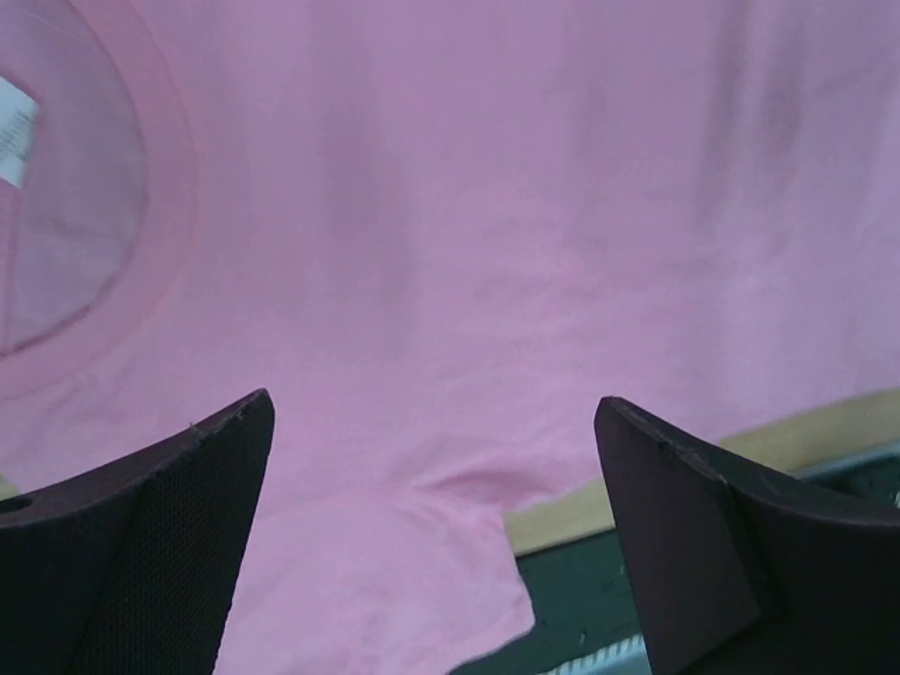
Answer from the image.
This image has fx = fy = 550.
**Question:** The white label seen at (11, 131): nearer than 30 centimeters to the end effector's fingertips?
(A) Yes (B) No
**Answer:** (A)

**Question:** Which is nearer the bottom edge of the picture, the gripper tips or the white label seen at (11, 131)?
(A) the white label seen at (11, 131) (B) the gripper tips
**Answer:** (B)

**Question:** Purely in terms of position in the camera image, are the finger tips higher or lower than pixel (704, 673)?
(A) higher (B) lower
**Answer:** (A)

